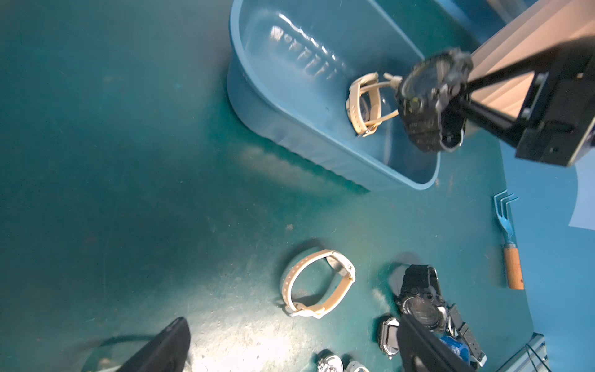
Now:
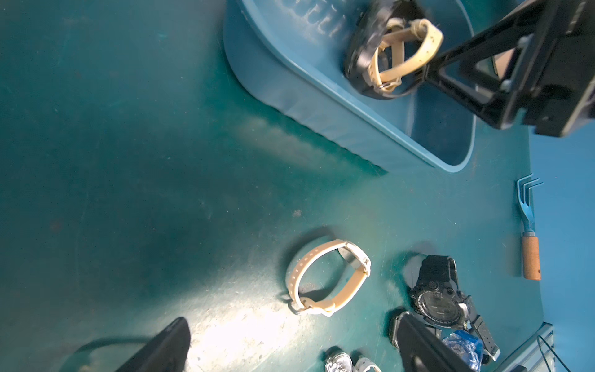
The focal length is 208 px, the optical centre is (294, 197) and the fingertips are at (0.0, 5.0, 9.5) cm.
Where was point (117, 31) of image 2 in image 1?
[144, 83]
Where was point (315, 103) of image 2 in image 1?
[301, 136]
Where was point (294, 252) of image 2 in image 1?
[288, 261]
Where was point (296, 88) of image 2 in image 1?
[285, 125]
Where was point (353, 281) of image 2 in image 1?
[341, 287]
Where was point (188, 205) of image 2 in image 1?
[196, 220]
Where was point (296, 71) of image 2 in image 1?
[283, 114]
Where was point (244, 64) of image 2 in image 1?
[243, 106]
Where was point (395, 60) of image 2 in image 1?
[373, 102]
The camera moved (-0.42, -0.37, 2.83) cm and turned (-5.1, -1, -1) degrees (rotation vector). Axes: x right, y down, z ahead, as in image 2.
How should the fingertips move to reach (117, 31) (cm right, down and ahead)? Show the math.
In image 1: (144, 83)
Lens distortion: small
Corrected for the turn = (144, 83) rotated by (5.1, 1, 1) degrees = (144, 57)
Disparity in x = 144 - 117 = 27 px
Pixels from centre = 144 - 294 = -150 px
Depth = (focal length · move right - pixels from centre · move ahead) / disparity = (208 · (-0.42) - (-150) · 2.83) / 27 = (-87.36 - (-424.5)) / 27 = 337.14 / 27 = 12.5 cm
Right of the camera ≈ -10.6 cm
Down from the camera ≈ -9.4 cm
Offset = (right, down, depth) - fingertips = (-10.6, -9.4, 12.5) - (0.0, 5.0, 9.5) = (-10.6, -14.4, 3.0) cm
Is that point where the fingertips would close? no
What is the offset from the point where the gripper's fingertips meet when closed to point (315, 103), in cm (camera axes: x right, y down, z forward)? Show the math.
In image 1: (301, 136)
Lens distortion: small
Corrected for the turn = (301, 136) rotated by (5.1, 1, 1) degrees = (306, 115)
Disparity in y = 115 - 103 = 12 px
Pixels from centre = 115 - 197 = -82 px
Depth = (focal length · move down - pixels from centre · move ahead) / disparity = (208 · (-0.37) - (-82) · 2.83) / 12 = (-76.96 - (-232.06)) / 12 = 155.1 / 12 = 12.9 cm
Right of the camera ≈ 1.3 cm
Down from the camera ≈ -5.4 cm
Offset = (right, down, depth) - fingertips = (1.3, -5.4, 12.9) - (0.0, 5.0, 9.5) = (1.3, -10.4, 3.4) cm
Is that point where the fingertips would close? no
